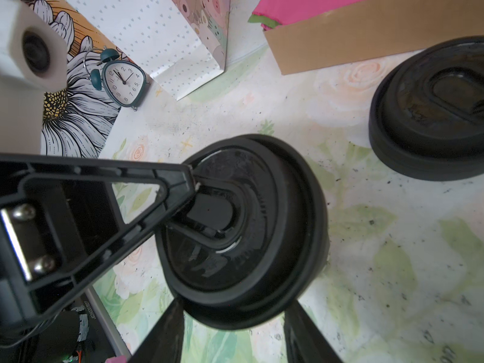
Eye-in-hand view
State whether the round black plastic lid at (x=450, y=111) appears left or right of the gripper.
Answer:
Right.
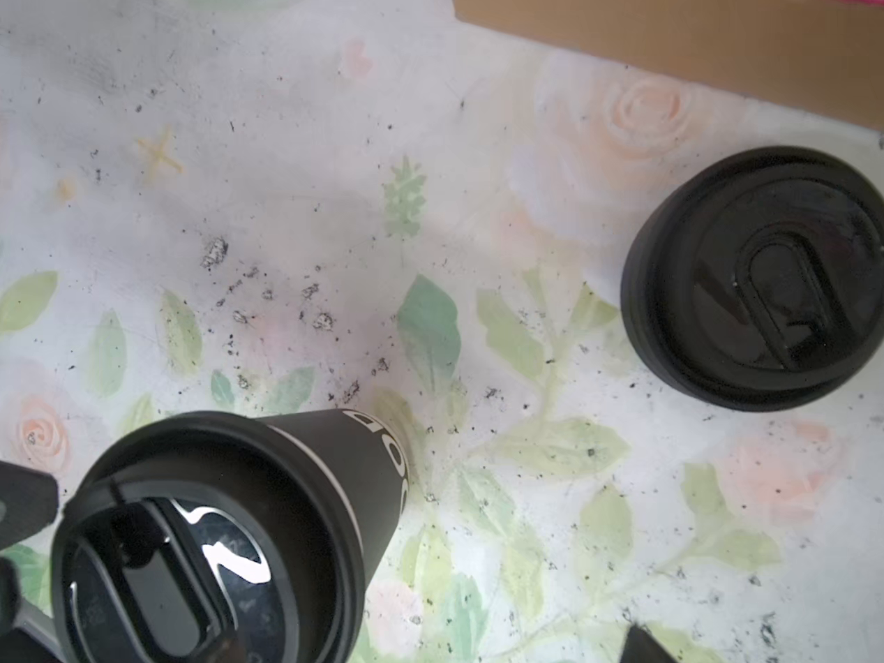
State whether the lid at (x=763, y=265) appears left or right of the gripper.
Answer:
Right.
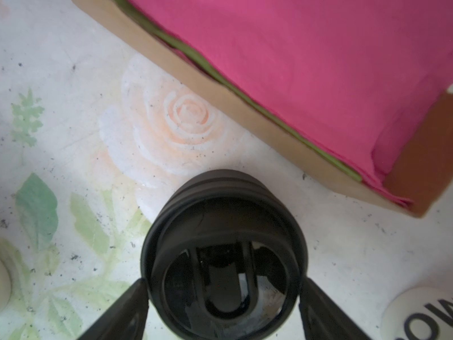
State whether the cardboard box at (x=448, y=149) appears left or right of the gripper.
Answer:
Right.
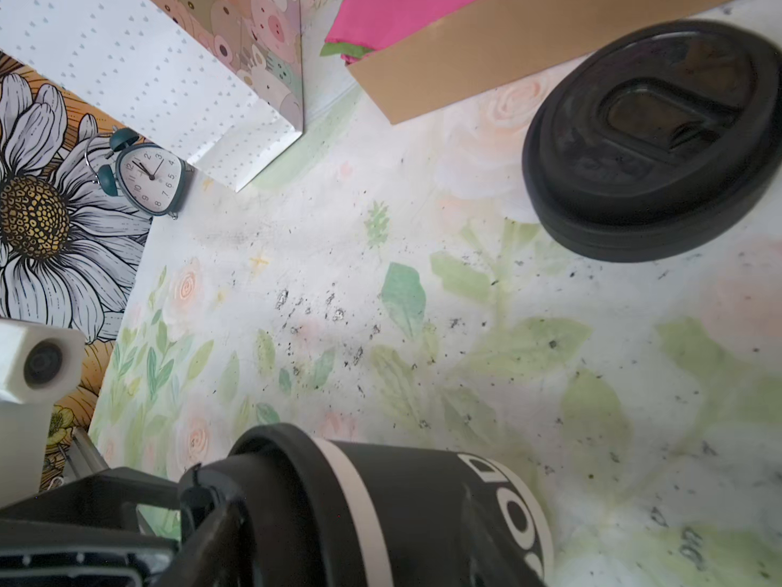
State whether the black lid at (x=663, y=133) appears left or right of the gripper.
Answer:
Right.
